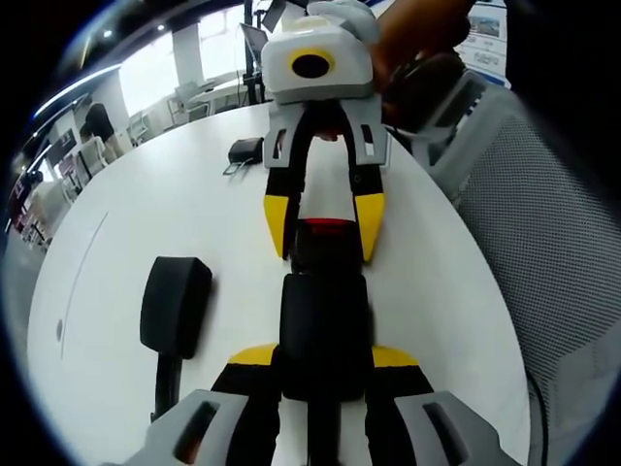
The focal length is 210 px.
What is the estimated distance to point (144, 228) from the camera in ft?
0.63

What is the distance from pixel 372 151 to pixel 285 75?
85 millimetres

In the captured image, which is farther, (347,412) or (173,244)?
(173,244)

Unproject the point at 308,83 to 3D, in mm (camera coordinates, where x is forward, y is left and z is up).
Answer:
(109, 8, 116)

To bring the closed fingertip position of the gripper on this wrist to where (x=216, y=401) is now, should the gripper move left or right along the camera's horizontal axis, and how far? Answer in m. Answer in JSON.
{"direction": "left", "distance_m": 0.039}

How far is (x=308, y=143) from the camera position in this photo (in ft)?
0.53

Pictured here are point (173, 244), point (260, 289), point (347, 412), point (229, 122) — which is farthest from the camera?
point (229, 122)

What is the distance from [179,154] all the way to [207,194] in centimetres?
21.4

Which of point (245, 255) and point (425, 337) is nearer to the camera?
point (425, 337)

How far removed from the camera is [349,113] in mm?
133

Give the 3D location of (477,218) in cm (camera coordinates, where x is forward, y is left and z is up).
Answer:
(19.5, -19.4, 3.6)

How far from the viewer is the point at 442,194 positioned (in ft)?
0.70

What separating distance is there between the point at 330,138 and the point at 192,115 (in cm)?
206.6

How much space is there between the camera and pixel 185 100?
123.0 centimetres

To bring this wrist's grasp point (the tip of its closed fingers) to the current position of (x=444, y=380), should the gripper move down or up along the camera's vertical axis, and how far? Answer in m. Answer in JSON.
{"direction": "down", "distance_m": 0.032}

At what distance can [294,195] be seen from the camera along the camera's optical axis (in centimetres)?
15.4

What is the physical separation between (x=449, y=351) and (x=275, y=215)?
0.17m

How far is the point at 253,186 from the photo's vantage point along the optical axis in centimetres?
22.2

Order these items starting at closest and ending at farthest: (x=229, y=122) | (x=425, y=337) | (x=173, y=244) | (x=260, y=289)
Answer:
(x=425, y=337), (x=260, y=289), (x=173, y=244), (x=229, y=122)

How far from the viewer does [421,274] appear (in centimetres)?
15.1

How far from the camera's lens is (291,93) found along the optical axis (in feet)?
0.40

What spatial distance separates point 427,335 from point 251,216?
0.606ft

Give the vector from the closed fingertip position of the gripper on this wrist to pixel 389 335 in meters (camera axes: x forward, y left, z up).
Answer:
(0.008, -0.044, 0.000)

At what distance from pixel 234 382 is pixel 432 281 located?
152mm

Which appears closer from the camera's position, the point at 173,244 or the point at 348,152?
the point at 348,152

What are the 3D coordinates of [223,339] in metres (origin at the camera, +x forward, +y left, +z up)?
(0.123, 0.067, -0.064)

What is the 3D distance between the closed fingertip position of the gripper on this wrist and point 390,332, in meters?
0.05
